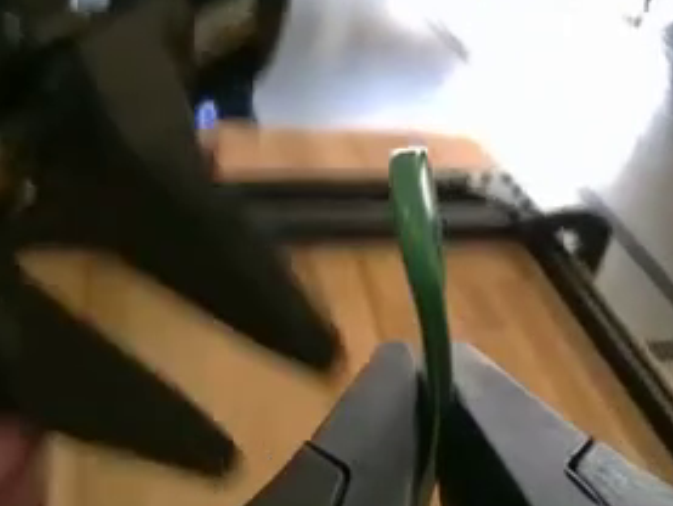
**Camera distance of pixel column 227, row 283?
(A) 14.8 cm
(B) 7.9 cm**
A

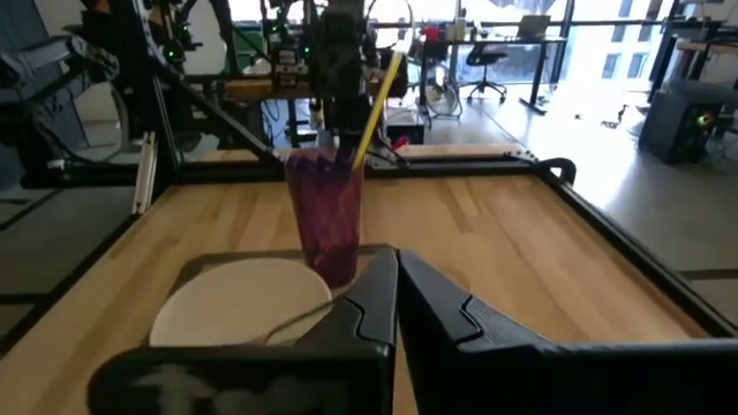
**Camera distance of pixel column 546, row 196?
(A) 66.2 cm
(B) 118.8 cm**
A

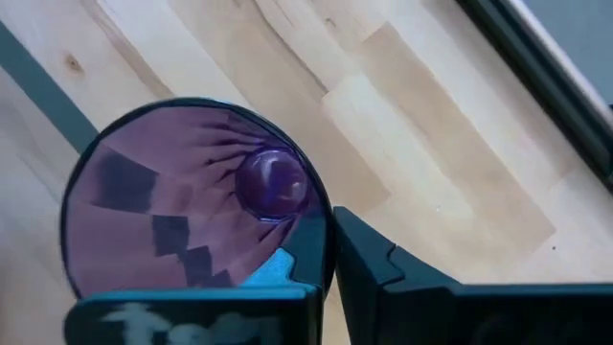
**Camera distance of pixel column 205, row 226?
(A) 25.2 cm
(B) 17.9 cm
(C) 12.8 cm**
C

